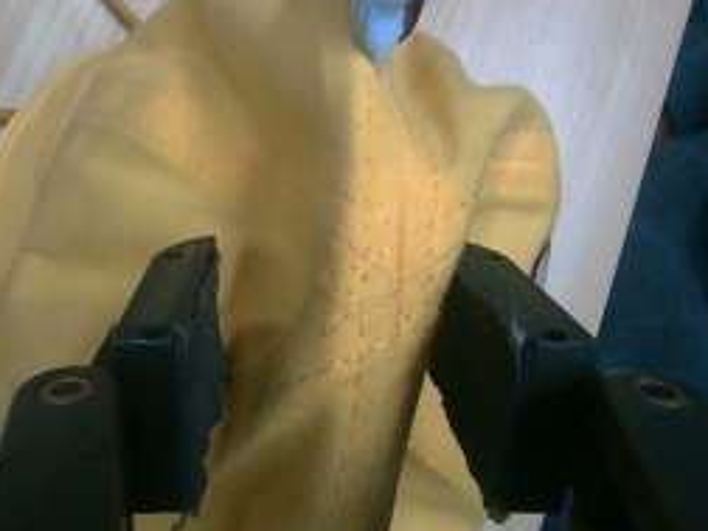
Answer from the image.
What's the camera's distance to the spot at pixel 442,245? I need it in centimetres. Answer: 9.1 centimetres
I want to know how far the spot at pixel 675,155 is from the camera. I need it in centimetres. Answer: 30.2 centimetres
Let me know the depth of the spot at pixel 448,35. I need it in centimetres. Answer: 24.2 centimetres
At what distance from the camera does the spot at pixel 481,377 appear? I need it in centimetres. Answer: 8.4 centimetres
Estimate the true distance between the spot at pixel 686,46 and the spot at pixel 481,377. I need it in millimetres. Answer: 285 millimetres
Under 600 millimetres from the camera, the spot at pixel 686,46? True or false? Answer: True
